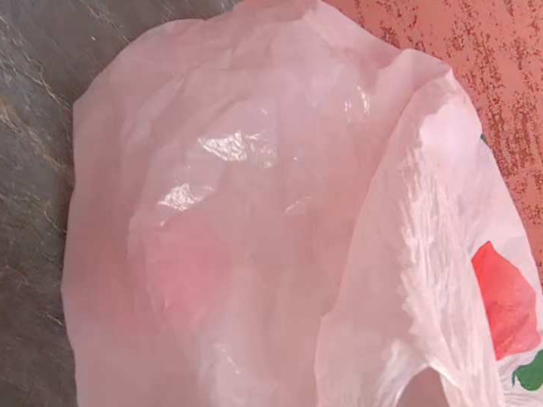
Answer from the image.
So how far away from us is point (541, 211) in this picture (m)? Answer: 0.563 m
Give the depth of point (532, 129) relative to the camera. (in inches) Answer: 20.5 in
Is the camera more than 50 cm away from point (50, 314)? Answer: no
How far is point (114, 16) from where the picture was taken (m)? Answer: 0.355 m
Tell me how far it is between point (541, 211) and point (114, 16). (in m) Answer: 0.475 m
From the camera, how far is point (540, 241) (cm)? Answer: 58.3 cm
